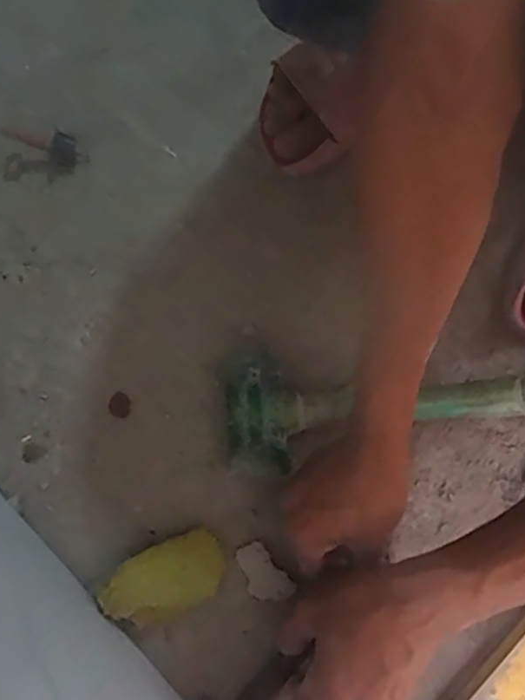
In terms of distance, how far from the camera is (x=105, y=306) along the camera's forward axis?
0.512m

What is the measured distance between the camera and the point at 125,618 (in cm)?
44.3

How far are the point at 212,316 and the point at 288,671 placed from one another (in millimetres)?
279

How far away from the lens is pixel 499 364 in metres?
0.504

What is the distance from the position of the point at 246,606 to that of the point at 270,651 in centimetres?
3.5

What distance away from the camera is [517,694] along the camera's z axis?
452 millimetres

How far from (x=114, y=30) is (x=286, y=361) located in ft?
1.208

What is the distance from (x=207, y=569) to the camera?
0.460m

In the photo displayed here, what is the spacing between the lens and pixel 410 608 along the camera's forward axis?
374 millimetres

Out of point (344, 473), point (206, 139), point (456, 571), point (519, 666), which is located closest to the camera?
point (456, 571)

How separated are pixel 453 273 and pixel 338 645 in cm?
23.5

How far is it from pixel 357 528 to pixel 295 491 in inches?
1.89

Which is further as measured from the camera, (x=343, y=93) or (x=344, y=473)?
(x=343, y=93)

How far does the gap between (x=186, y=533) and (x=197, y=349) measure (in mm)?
148

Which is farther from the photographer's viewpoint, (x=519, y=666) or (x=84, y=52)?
(x=84, y=52)

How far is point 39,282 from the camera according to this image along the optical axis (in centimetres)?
51.3

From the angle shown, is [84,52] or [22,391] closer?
[22,391]

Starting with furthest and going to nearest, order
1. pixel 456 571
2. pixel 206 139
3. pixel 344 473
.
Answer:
pixel 206 139 > pixel 344 473 > pixel 456 571

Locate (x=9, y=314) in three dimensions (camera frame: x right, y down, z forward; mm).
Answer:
(-218, -31, 505)

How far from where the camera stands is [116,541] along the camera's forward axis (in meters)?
0.470

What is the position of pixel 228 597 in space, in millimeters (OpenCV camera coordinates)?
(-27, 190, 468)

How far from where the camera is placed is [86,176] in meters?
0.528

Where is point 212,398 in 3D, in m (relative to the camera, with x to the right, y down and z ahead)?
(-0.042, 0.040, 0.496)
